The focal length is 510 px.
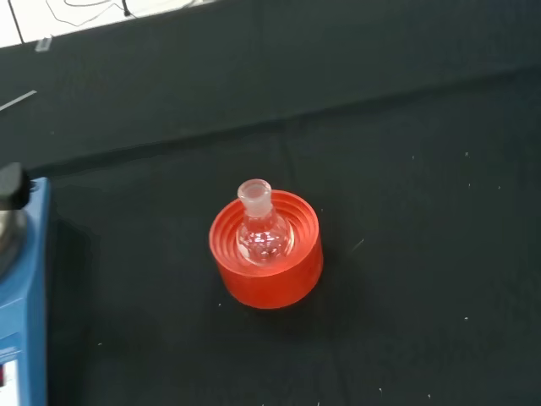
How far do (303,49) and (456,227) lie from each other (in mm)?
351

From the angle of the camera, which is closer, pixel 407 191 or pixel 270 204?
pixel 270 204

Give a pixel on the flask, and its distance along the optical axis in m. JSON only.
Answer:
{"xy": [264, 236], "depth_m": 0.424}

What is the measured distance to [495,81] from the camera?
59.6 cm

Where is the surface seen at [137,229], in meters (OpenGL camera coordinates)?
(-0.138, -0.026, -0.527)

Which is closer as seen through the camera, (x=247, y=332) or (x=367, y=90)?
(x=247, y=332)

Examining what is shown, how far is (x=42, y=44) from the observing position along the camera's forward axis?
0.826 m

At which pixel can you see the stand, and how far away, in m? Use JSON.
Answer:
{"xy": [273, 285], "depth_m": 0.415}

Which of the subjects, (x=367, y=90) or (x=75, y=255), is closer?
(x=75, y=255)

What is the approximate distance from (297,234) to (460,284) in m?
0.140

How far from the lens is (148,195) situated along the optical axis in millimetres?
557

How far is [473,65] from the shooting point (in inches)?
24.50

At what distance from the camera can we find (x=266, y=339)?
1.385 feet

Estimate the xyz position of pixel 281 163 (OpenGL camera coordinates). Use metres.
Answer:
(0.009, 0.044, -0.559)

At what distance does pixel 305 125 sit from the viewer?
59.6 centimetres

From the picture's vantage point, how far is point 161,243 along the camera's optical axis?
510mm

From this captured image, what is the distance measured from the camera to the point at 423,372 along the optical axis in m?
0.385

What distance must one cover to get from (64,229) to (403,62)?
0.445 meters

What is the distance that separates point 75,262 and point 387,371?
0.311 metres
